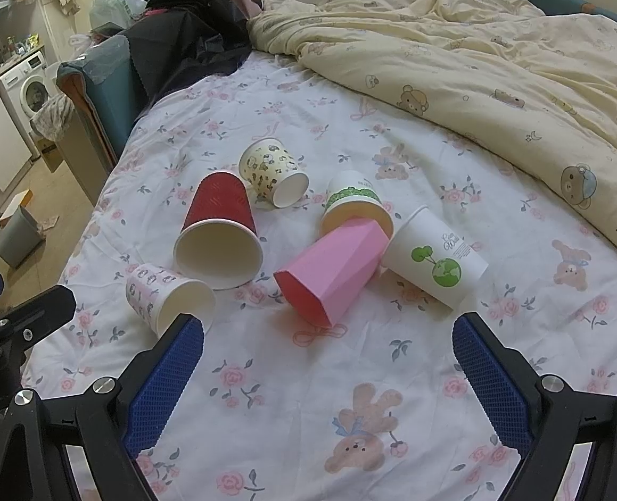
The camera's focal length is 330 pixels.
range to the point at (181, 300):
27 centimeters
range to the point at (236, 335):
30 centimeters
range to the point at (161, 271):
28 centimeters
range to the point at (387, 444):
21 centimeters
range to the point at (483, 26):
64 centimeters
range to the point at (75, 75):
42 centimeters
